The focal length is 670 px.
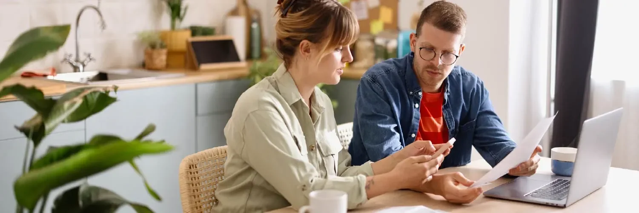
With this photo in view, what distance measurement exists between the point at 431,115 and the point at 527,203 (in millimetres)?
569

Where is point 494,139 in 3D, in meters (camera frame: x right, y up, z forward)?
(0.53, -0.10, 2.03)

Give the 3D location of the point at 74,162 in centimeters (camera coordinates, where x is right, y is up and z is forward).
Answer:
(-31, -7, 83)

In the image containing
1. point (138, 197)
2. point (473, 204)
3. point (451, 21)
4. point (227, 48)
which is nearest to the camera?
point (473, 204)

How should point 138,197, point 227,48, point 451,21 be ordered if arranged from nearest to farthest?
point 451,21 → point 138,197 → point 227,48

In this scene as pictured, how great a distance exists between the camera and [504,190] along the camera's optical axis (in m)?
1.65

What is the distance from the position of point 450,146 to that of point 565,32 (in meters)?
1.62

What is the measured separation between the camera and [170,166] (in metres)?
3.14

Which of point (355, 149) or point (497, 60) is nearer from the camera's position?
point (355, 149)

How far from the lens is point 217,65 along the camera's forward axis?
3.55m

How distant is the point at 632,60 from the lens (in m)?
2.81

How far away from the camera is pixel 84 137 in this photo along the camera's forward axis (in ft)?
9.10

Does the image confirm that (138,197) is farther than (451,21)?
Yes

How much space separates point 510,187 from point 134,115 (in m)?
1.83

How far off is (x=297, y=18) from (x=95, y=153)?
851mm

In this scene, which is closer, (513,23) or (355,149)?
(355,149)

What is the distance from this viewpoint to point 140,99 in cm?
296

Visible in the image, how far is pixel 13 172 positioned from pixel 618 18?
2542 mm

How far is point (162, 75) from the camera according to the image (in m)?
3.26

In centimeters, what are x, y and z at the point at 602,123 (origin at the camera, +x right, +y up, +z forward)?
(66, -4, 156)

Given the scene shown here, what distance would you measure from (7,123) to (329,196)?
5.77ft

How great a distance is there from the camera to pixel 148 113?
118 inches

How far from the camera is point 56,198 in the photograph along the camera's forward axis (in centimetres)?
96
